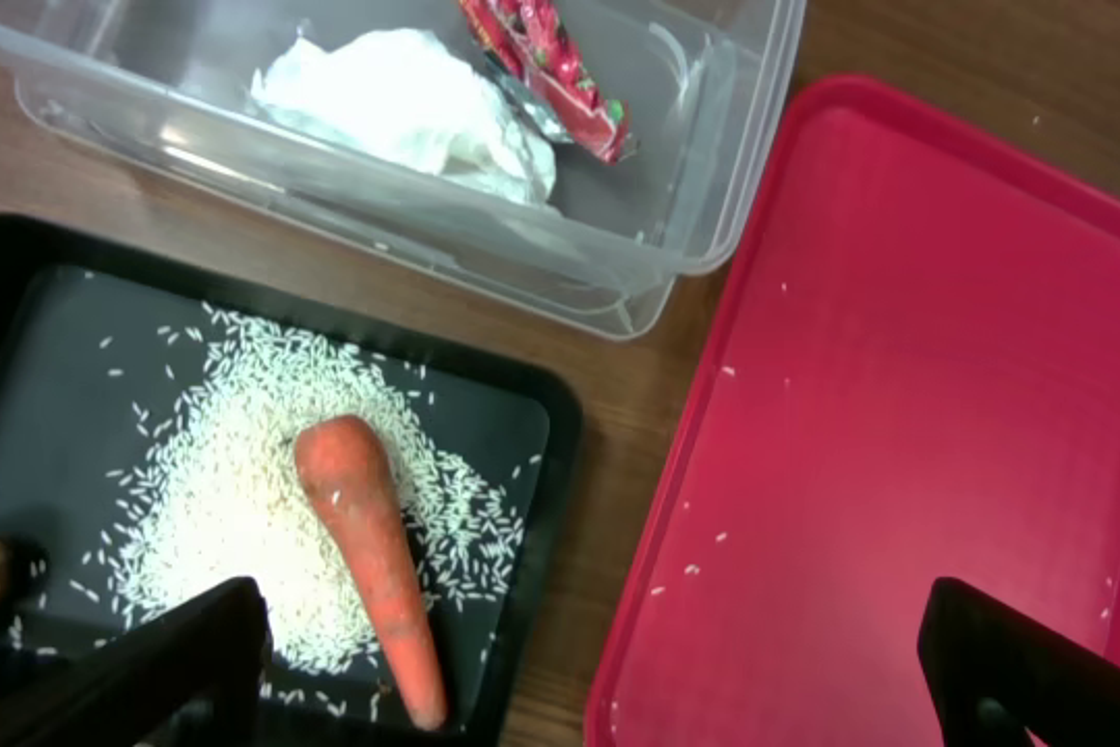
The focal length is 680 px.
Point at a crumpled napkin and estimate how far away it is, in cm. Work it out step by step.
Position in the image: (403, 104)
Edges: (281, 55), (545, 141)
Size in the image = √((545 - 281)² + (141 - 55)²) = 278 px
True size ≈ 12.7 cm
Depth = focal length × true size / size in the image = 680 × 12.7 / 278 = 31.1 cm
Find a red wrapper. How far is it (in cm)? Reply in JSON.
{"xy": [548, 73], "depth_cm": 33.4}
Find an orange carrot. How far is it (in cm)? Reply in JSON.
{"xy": [376, 561], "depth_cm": 28.9}
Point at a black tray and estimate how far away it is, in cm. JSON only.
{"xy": [19, 291], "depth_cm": 29.9}
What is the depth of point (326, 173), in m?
0.276
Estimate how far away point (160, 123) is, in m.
0.283
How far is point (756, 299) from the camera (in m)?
0.371
